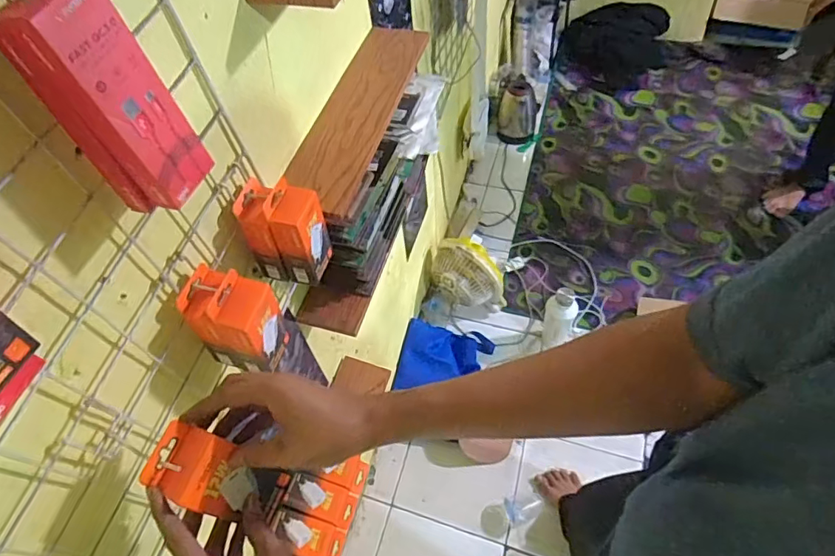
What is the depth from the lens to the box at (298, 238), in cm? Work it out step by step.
Edges: (283, 179), (313, 284)
Actual size parallel to the image plane ≈ 12.7 cm
Size in the image = √((313 - 283)² + (284 - 179)²) = 109 px
Focal length ≈ 510 px
Distance = focal length · actual size / size in the image = 510 · 12.7 / 109 = 59.4 cm
